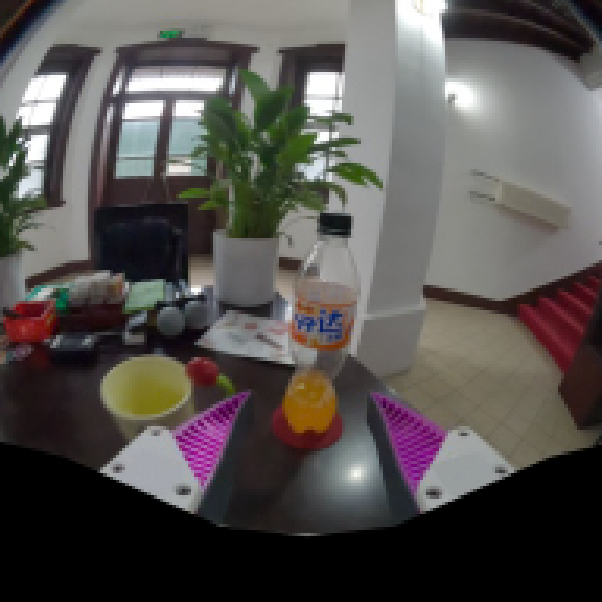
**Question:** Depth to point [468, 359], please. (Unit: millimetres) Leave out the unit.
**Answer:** 1725

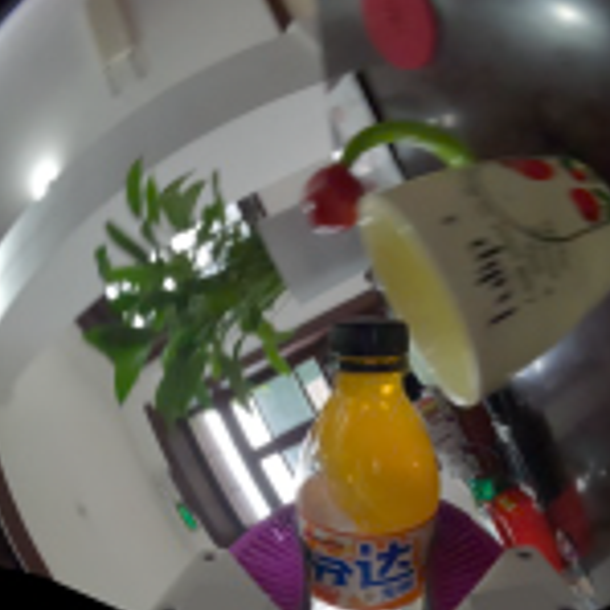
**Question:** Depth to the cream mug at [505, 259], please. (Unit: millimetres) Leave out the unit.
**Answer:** 97

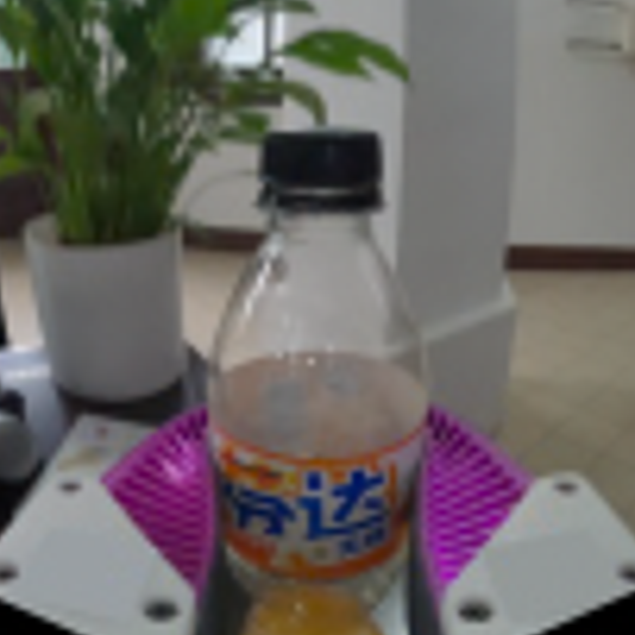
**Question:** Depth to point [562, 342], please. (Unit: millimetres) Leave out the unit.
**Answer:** 2133

